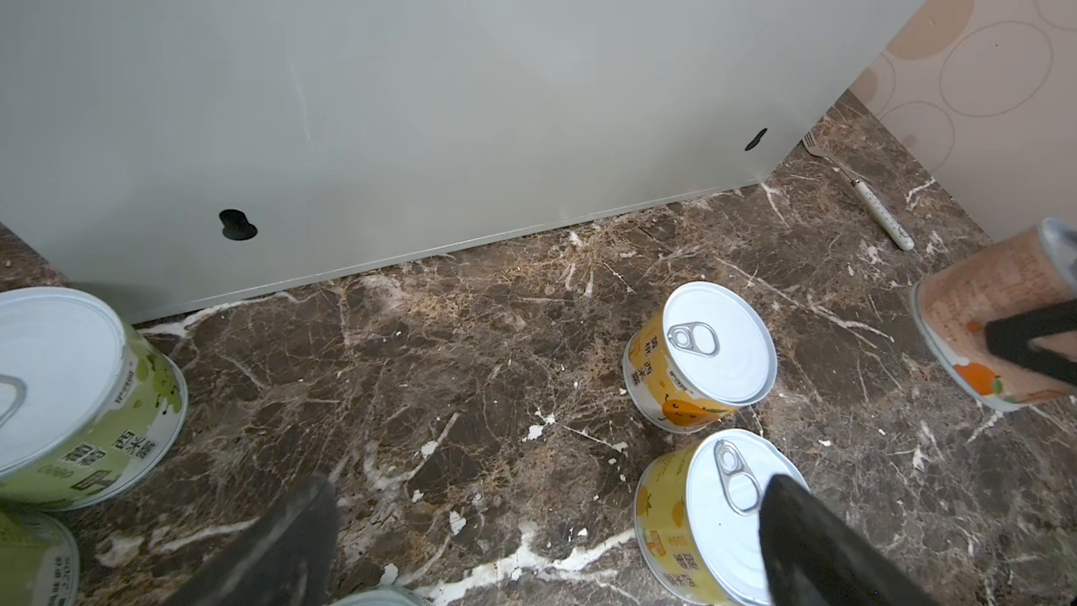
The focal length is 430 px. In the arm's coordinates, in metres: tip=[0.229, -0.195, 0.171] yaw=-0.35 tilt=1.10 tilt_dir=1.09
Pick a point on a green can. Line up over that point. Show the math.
Green can: pixel (61, 395)
Going straight down, the gripper lands at: (460, 551)
Offset right in the image ≈ -0.167 m
Offset up in the image ≈ 0.044 m
Image right, in the arm's axes = (cos(yaw), sin(yaw)) = (cos(-0.35), sin(-0.35)) = (0.939, -0.343)
Image up, in the arm's axes = (-sin(yaw), cos(yaw)) = (0.343, 0.939)
Move = offset right * image right + offset up * image up = -0.167 * (0.939, -0.343) + 0.044 * (0.343, 0.939) = (-0.142, 0.099) m
Target = tip + move = (0.229, -0.195) + (-0.142, 0.099) = (0.087, -0.096) m
Length of the move = sqrt((-0.142)^2 + 0.099^2) = 0.173 m
Lined up before moving (within 0.02 m)? 0.173 >= 0.02, so no
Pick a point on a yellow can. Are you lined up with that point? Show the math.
Yellow can: pixel (705, 483)
Going straight down, the gripper lands at: (460, 551)
Offset right in the image ≈ 0.113 m
Offset up in the image ≈ 0.024 m
Image right, in the arm's axes = (cos(yaw), sin(yaw)) = (cos(-0.35), sin(-0.35)) = (0.939, -0.343)
Image up, in the arm's axes = (-sin(yaw), cos(yaw)) = (0.343, 0.939)
Move = offset right * image right + offset up * image up = 0.113 * (0.939, -0.343) + 0.024 * (0.343, 0.939) = (0.114, -0.016) m
Target = tip + move = (0.229, -0.195) + (0.114, -0.016) = (0.343, -0.211) m
Length of the move = sqrt(0.114^2 + (-0.016)^2) = 0.115 m
Lined up (within 0.02 m)? 0.115 >= 0.02, so no
